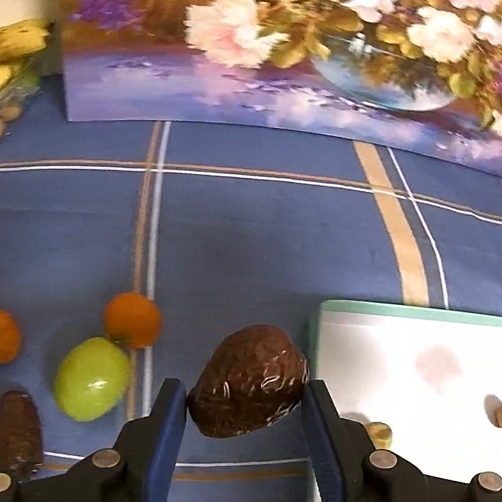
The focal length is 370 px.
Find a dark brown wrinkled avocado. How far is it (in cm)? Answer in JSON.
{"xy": [251, 382], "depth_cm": 10.7}
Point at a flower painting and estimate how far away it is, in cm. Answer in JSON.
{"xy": [372, 3], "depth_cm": 23.5}
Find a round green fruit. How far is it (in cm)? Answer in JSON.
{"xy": [90, 384], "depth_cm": 18.3}
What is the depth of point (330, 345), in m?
0.25
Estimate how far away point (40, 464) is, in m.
0.18
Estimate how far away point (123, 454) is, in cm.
7.6
